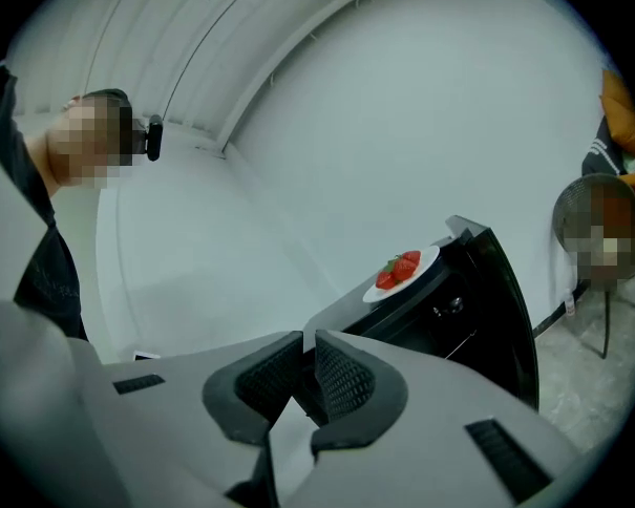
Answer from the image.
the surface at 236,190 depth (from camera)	1120 mm.
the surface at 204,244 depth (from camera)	675 mm.
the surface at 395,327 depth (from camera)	444 mm.
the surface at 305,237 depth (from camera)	1001 mm.
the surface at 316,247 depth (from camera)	975 mm.
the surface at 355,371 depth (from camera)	64 mm.
